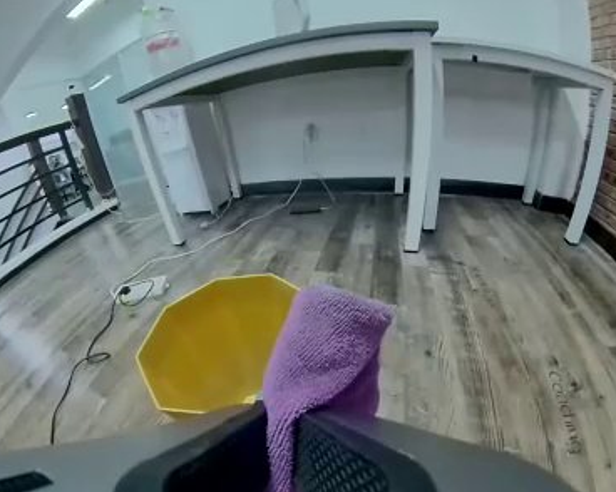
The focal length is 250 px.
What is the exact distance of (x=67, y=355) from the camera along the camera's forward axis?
0.574 metres

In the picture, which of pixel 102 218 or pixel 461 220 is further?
pixel 102 218

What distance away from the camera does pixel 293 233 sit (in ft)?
3.845

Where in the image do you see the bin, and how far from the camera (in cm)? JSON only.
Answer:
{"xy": [206, 340], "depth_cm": 36.4}

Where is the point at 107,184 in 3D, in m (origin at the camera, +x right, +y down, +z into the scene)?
(-2.038, -0.696, 2.155)

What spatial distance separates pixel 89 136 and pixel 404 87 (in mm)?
2720

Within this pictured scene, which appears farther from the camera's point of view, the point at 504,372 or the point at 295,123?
the point at 295,123

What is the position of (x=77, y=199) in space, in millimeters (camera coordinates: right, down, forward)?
(-2287, -542, 1968)

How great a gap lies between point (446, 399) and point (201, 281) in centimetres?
85.3

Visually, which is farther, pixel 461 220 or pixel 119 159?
pixel 119 159

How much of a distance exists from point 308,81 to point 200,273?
1.227m

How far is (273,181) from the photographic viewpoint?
173.1cm

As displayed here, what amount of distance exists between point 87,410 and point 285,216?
1.197m

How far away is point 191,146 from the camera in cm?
138.0

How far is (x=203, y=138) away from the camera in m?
1.460

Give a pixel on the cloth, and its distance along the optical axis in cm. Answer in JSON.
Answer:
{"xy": [322, 350], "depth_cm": 9.8}

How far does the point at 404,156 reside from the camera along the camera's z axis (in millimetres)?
1465

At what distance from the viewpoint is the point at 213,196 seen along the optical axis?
1598 millimetres

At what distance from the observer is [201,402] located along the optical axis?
1.033ft
